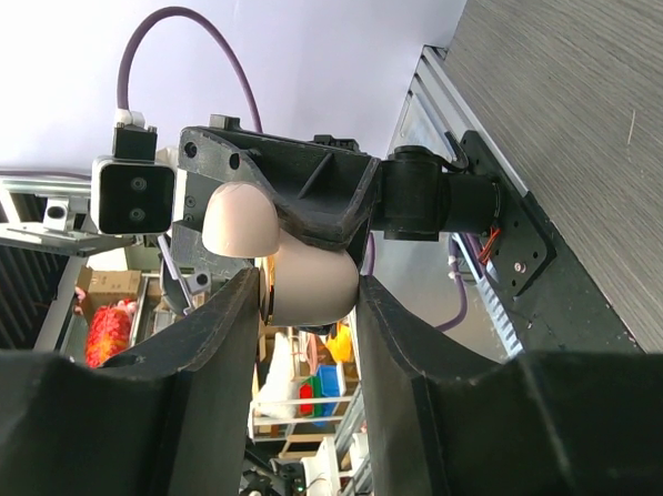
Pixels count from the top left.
Prompt: how much left or right till im lined up with the pale rounded earbud seen at 241,226
Response: 0.7 in left

Prompt: Guess how far the pale rounded earbud seen at 241,226 is from the lens.
Response: approximately 4.8 in

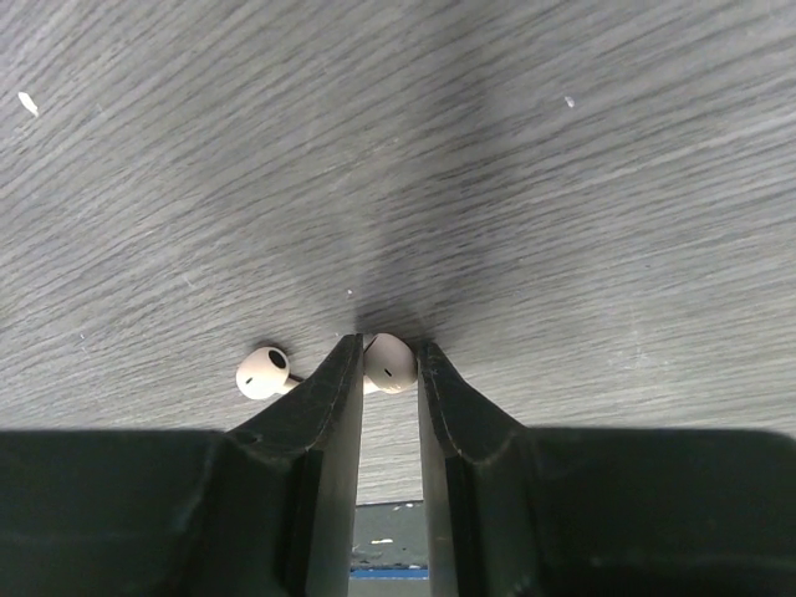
Prompt: how much left or right till im lined up with the pale rounded earbud seen at 264,373
Response: 1.6 in left

Prompt: Guess how far the cream earbud seen at 391,367 is from the lens.
Response: approximately 5.7 in

